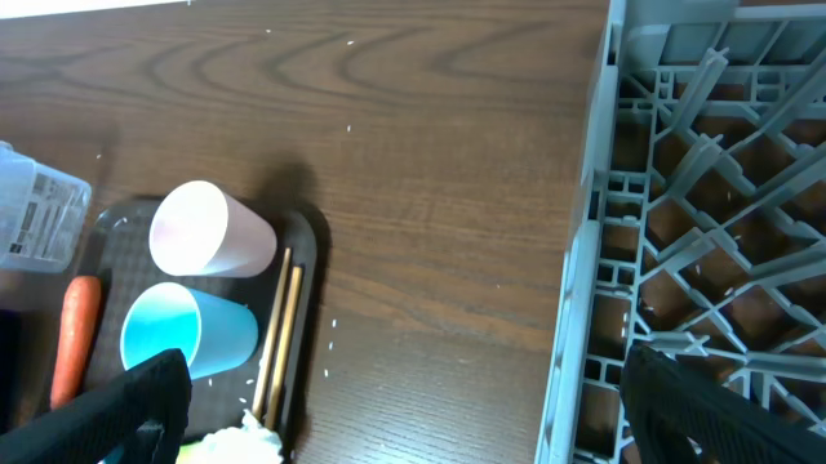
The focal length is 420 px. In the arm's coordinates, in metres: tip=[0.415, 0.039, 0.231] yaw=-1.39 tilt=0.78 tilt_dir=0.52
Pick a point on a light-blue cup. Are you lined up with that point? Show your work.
Light-blue cup: at (178, 317)
Spot straight below the gripper: (509, 366)
Gap right in the picture ≈ -0.264 m
Gap up in the picture ≈ 0.037 m
Picture right, in the arm's axes = (cos(yaw), sin(yaw)) = (cos(-1.39), sin(-1.39)) = (0.180, -0.984)
Picture up, in the arm's axes = (-sin(yaw), cos(yaw)) = (0.984, 0.180)
Move = gap right * picture right + gap up * picture up = -0.264 * (0.180, -0.984) + 0.037 * (0.984, 0.180) = (-0.011, 0.266) m
Target = tip + move = (0.415, 0.039) + (-0.011, 0.266) = (0.404, 0.305) m
Distance to move = sqrt((-0.011)^2 + 0.266^2) = 0.266 m
Lined up (within 0.02 m)? 0.266 >= 0.02, so no
